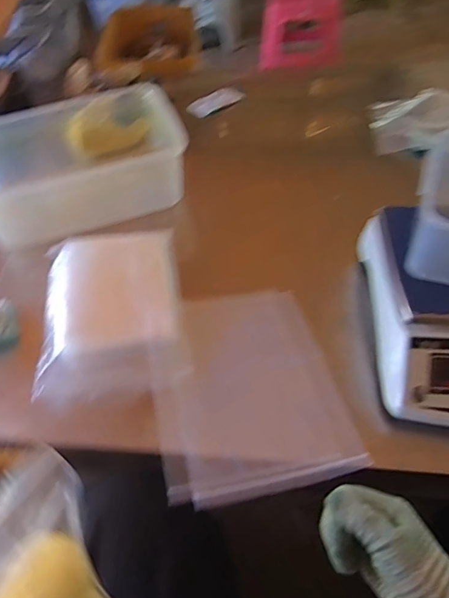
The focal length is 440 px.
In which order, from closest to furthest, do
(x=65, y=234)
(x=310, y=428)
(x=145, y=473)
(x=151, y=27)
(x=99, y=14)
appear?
(x=145, y=473) → (x=310, y=428) → (x=65, y=234) → (x=151, y=27) → (x=99, y=14)

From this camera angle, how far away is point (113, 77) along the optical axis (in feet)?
3.598

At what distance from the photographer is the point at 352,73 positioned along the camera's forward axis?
2075mm

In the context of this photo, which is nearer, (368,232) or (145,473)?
(145,473)

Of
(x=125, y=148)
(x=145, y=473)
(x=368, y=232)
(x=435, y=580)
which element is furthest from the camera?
(x=125, y=148)

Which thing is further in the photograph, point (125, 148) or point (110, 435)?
point (125, 148)

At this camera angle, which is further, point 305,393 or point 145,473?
point 305,393

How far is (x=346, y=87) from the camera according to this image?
213.7cm

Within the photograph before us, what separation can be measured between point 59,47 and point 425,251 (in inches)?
50.22

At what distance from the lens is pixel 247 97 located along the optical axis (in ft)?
8.150

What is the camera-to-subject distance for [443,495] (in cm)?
68.0

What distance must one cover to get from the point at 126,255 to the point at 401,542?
49.9 cm

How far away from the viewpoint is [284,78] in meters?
2.289

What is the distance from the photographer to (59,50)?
132.8 cm

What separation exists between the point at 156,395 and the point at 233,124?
241.9 centimetres

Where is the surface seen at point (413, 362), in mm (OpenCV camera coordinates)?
(214, 74, 524)

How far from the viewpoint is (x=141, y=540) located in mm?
456

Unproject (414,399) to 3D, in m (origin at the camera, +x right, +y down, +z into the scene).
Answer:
(0.216, 0.117, 0.524)

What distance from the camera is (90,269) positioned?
0.641 meters

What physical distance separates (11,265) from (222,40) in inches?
82.80

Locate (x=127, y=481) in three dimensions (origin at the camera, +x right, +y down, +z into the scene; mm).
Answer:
(-112, 210, 493)

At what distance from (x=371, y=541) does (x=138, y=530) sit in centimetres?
25.0

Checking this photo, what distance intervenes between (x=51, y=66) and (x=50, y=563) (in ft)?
4.541
